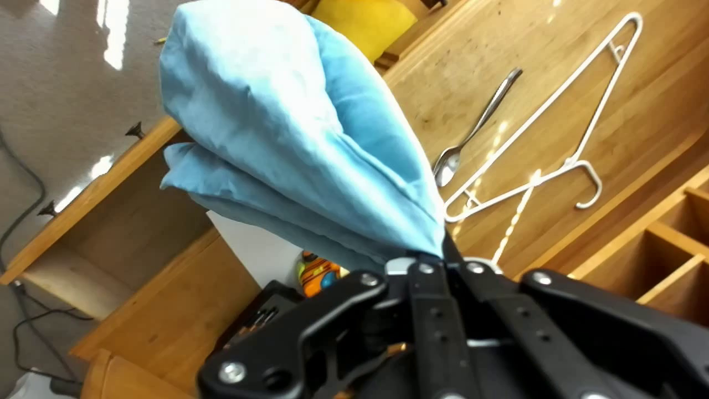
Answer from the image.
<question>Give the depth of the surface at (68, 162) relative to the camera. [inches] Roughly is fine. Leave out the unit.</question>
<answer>48</answer>
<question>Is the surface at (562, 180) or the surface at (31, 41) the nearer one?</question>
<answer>surface at (562, 180)</answer>
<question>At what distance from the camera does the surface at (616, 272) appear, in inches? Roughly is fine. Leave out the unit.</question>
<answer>25</answer>
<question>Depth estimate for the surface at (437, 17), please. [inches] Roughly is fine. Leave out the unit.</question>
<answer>23</answer>
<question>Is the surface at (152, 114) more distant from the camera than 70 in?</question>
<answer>nope</answer>
